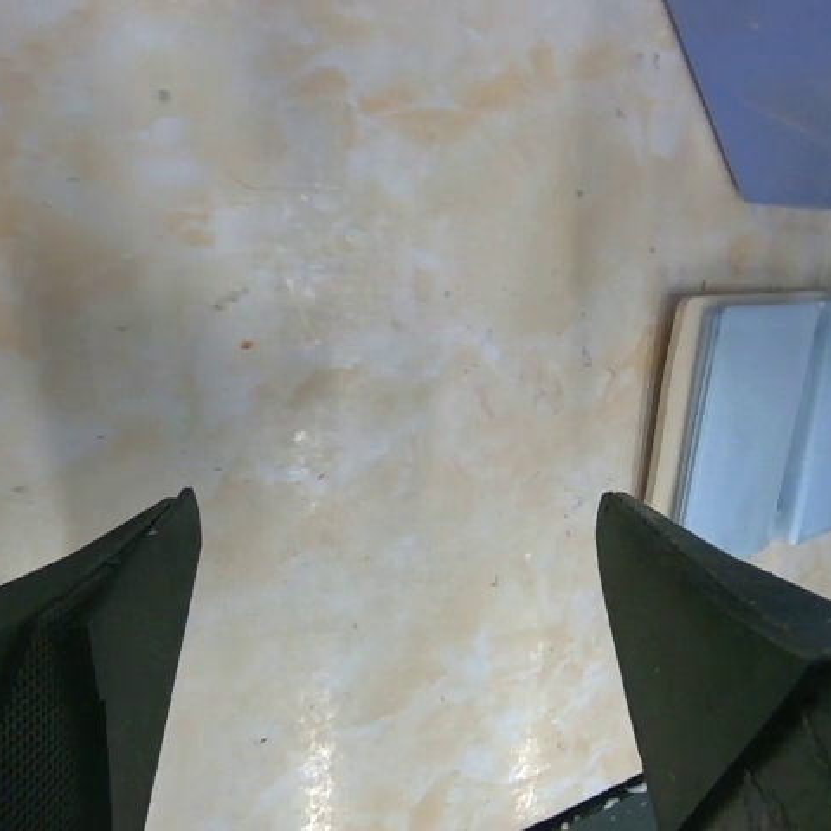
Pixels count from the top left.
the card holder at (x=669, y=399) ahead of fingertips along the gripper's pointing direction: 8.1 cm
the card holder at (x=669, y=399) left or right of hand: Right
